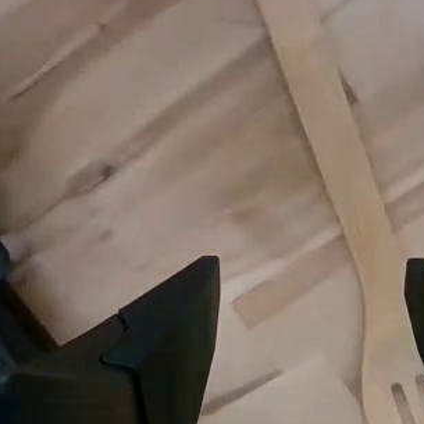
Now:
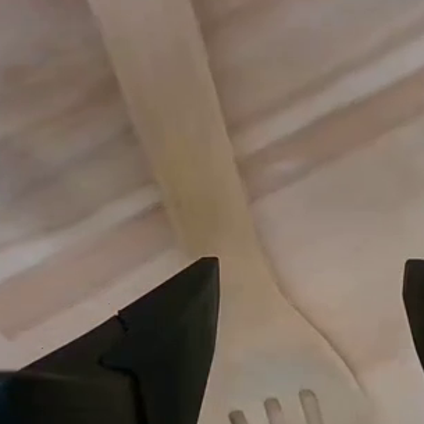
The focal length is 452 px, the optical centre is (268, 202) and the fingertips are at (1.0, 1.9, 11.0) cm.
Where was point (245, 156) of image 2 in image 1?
[390, 202]
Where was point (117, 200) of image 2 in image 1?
[315, 235]
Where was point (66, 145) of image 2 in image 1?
[287, 204]
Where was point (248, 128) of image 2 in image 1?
[390, 186]
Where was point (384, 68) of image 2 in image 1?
out of view
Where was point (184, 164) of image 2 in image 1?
[354, 209]
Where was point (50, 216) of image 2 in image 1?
[277, 248]
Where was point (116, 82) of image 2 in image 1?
[316, 164]
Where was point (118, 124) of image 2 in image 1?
[316, 189]
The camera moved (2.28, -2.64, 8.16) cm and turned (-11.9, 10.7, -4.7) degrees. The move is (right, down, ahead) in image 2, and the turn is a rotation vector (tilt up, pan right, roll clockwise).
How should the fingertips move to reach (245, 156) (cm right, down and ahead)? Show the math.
Same point in image 1: (390, 202)
Lens distortion: small
With the camera's turn undone = (390, 202) rotated by (11.9, -10.7, 4.7) degrees = (308, 115)
Parallax in x = 308 − 245 = 63 px
Pixels from centre = 308 − 268 = 40 px
Depth = (focal length × move right − pixels from centre × move ahead) / parallax = (452 × 2.28 − 40 × 8.16) / 63 = (1030.56 − 326.4) / 63 = 704.16 / 63 = 11.2 cm
Right of the camera = (x − centre x) × depth / focal length = (245 − 268) × 11.2 / 452 = -0.6 cm
Down from the camera = (y − centre y) × depth / focal length = (156 − 202) × 11.2 / 452 = -1.1 cm
Offset = (right, down, depth) − fingertips = (-0.6, -1.1, 11.2) − (1.0, 1.9, 11.0) = (-1.6, -3.0, 0.2) cm
Between the fingers? no
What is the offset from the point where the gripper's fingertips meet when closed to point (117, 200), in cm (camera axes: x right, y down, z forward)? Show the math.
Same point in image 1: (315, 235)
Lens distortion: small
With the camera's turn undone = (315, 235) rotated by (11.9, -10.7, 4.7) degrees = (231, 141)
Parallax in x = 231 − 117 = 114 px
Pixels from centre = 231 − 268 = -37 px
Depth = (focal length × move right − pixels from centre × move ahead) / parallax = (452 × 2.28 − (-37) × 8.16) / 114 = (1030.56 − (-301.92)) / 114 = 1332.48 / 114 = 11.7 cm
Right of the camera = (x − centre x) × depth / focal length = (117 − 268) × 11.7 / 452 = -3.9 cm
Down from the camera = (y − centre y) × depth / focal length = (200 − 202) × 11.7 / 452 = -0.1 cm
Offset = (right, down, depth) − fingertips = (-3.9, -0.1, 11.7) − (1.0, 1.9, 11.0) = (-4.9, -2.0, 0.7) cm
Between the fingers? maybe
